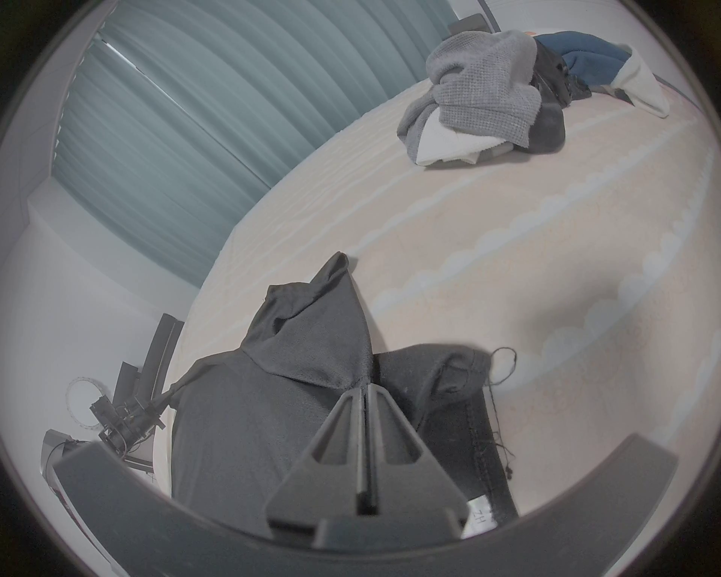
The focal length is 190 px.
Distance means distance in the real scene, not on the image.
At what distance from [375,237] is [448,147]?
11.6cm

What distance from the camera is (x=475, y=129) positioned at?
122mm

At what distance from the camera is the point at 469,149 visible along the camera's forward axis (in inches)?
5.43

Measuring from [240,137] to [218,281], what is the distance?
1.056 metres

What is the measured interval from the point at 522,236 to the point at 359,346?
0.130 m

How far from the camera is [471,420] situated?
7.0 centimetres

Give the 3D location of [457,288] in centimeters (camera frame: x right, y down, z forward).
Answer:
(6.1, 0.0, 11.4)

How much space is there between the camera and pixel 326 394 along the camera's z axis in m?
0.121

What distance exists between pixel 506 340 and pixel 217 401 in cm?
30.6

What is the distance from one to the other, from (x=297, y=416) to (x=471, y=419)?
0.114 m

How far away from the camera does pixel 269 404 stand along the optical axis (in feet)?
0.471

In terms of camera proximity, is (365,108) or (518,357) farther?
(365,108)

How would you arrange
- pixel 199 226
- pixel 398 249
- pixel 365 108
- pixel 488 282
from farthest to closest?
1. pixel 199 226
2. pixel 365 108
3. pixel 398 249
4. pixel 488 282

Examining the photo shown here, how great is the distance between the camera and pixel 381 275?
15.7cm

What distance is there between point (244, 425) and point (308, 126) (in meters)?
1.406

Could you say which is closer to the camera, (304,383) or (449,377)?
(449,377)

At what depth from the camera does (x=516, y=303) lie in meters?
0.089

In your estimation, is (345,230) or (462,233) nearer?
(462,233)

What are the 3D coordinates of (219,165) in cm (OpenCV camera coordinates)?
(-98.9, -86.1, 103.4)

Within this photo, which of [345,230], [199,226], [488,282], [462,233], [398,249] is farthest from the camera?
[199,226]

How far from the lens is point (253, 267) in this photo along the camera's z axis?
0.375 meters

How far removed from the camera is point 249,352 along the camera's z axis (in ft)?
0.635

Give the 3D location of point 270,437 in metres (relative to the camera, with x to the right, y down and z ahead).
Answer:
(-0.073, 0.121, 0.124)
